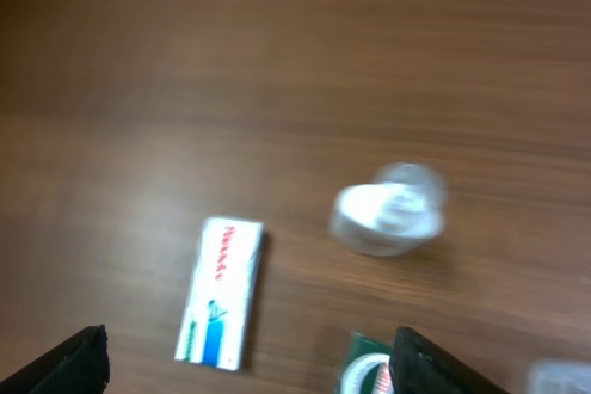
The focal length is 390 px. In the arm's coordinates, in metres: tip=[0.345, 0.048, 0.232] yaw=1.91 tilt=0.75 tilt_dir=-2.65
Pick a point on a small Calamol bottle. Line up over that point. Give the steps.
Small Calamol bottle: pixel (387, 217)
Where the gripper would land: (290, 329)
Gap right in the picture ≈ 0.064 m
Gap up in the picture ≈ 0.068 m
Picture right, in the arm's axes = (cos(yaw), sin(yaw)) = (cos(1.91), sin(1.91)) = (-0.333, 0.943)
Picture up, in the arm's axes = (-sin(yaw), cos(yaw)) = (-0.943, -0.333)
Move = gap right × picture right + gap up × picture up = 0.064 × (-0.333, 0.943) + 0.068 × (-0.943, -0.333) = (-0.085, 0.038) m
Target = tip + move = (0.345, 0.048) + (-0.085, 0.038) = (0.260, 0.086) m
Distance to move = √((-0.085)² + 0.038²) = 0.093 m
Lined up before moving (within 0.02 m)? 0.093 ≥ 0.02, so no
